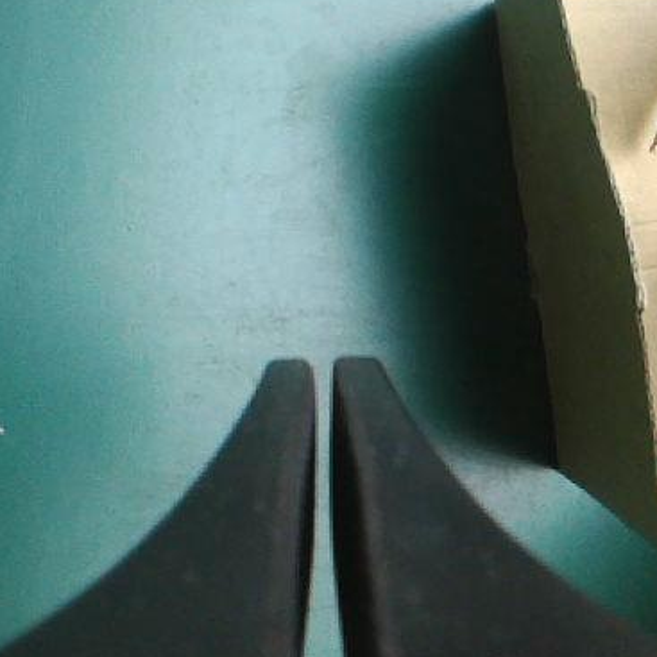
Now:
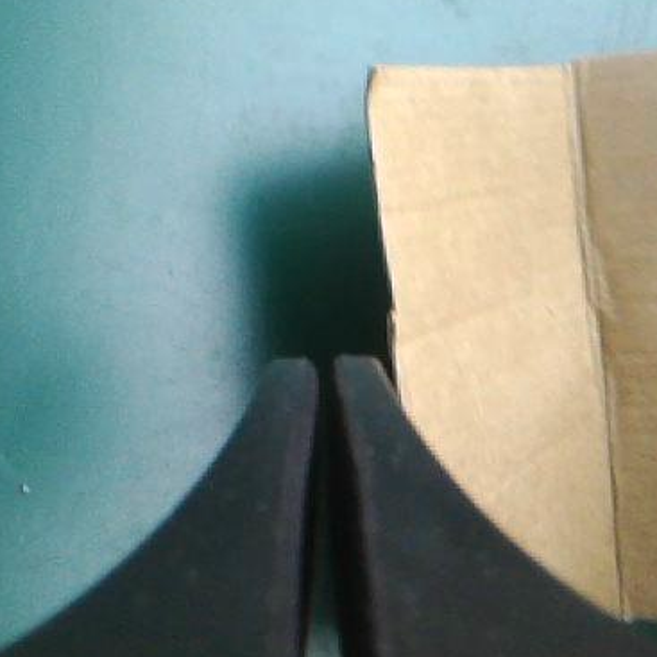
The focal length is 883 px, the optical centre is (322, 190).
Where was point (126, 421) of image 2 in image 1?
[94, 367]
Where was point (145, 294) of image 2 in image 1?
[108, 250]
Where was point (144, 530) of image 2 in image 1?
[115, 468]
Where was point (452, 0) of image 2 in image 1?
out of view
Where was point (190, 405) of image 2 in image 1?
[155, 351]
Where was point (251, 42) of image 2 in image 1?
[199, 11]
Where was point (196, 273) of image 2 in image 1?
[155, 228]
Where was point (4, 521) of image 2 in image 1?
out of view
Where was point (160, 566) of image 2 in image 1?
on the gripper
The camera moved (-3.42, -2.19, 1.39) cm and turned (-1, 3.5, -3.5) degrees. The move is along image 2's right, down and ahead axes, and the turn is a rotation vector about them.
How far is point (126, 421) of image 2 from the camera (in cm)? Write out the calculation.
Same point in image 1: (94, 367)
Lens distortion: small
Corrected for the turn = (94, 367) rotated by (1, -3.5, 3.5) degrees = (26, 338)
Shift in x = 26 - 126 = -100 px
Pixels from centre = 26 - 322 = -296 px
Depth = (focal length * move right - pixels from centre * move ahead) / shift = (883 * (-3.42) - (-296) * 1.39) / (-100) = (-3019.86 - (-411.44)) / (-100) = -2608.42 / (-100) = 26.1 cm
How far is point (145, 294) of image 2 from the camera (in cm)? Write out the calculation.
Same point in image 1: (108, 250)
Lens distortion: small
Corrected for the turn = (108, 250) rotated by (1, -3.5, 3.5) degrees = (47, 220)
Shift in x = 47 - 145 = -98 px
Pixels from centre = 47 - 322 = -275 px
Depth = (focal length * move right - pixels from centre * move ahead) / shift = (883 * (-3.42) - (-275) * 1.39) / (-98) = (-3019.86 - (-382.25)) / (-98) = -2637.61 / (-98) = 26.9 cm
